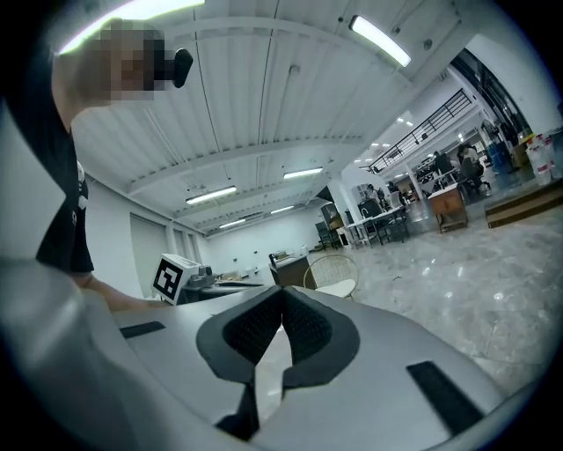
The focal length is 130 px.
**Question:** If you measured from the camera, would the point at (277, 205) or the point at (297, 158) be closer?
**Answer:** the point at (297, 158)

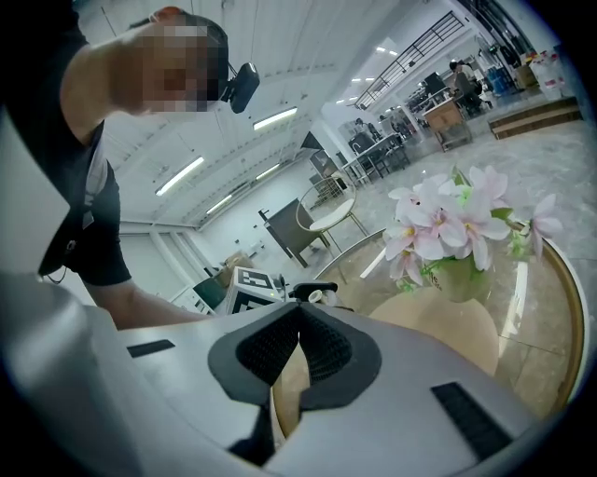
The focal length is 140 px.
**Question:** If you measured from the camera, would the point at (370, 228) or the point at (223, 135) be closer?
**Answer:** the point at (370, 228)

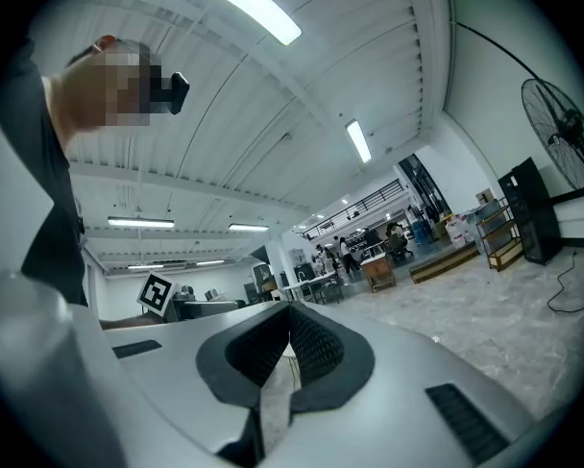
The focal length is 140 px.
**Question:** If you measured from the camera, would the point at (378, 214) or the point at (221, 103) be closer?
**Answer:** the point at (221, 103)

